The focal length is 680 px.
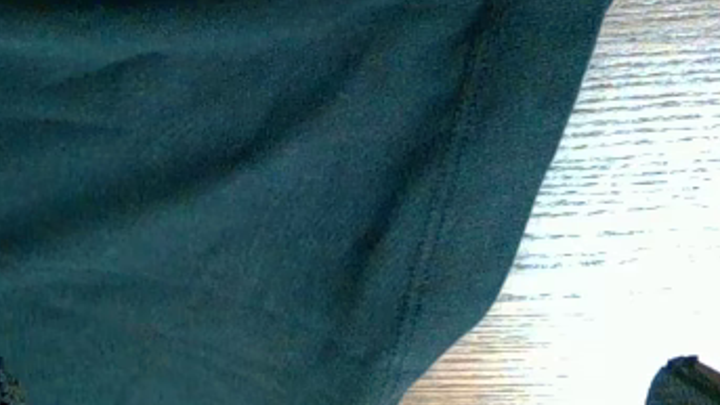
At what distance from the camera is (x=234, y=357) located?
0.652 ft

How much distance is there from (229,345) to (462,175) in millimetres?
84

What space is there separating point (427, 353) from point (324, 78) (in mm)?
84

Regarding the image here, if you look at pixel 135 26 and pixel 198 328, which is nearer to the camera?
pixel 135 26

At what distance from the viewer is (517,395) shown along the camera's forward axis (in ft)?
0.661

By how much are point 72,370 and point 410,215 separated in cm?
11.4

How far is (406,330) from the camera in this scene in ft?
0.624

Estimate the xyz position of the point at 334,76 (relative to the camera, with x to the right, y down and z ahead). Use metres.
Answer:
(-0.006, -0.029, 0.155)

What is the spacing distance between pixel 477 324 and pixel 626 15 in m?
0.088

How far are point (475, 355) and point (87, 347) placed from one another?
112mm

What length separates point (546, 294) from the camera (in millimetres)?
184

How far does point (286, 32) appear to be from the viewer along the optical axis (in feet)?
0.495

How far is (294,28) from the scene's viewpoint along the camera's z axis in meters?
0.150

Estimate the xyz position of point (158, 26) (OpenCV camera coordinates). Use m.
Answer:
(-0.046, -0.040, 0.151)

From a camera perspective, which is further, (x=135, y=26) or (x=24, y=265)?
(x=24, y=265)

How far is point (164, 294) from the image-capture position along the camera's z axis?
189mm

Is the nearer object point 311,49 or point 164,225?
point 311,49

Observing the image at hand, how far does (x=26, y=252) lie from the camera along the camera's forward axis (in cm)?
18.5

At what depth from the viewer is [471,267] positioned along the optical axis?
17.9 cm

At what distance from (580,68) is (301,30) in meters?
0.063

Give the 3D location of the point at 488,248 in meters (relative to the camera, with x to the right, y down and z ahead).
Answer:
(0.032, 0.011, 0.176)
